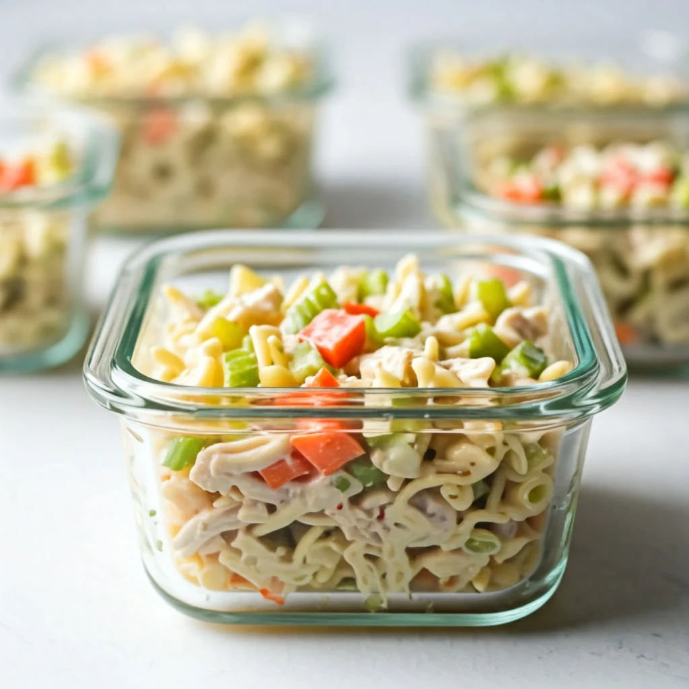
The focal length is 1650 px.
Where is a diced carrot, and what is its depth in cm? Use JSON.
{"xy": [328, 449], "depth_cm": 42.0}
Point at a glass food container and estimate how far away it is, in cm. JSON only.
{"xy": [336, 512], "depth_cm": 42.8}
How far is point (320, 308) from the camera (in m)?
0.478
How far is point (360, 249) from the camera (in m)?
0.530
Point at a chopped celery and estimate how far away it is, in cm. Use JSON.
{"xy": [309, 307], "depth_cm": 47.7}
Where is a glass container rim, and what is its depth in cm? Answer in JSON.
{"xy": [356, 403], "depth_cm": 42.0}
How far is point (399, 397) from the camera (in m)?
0.419
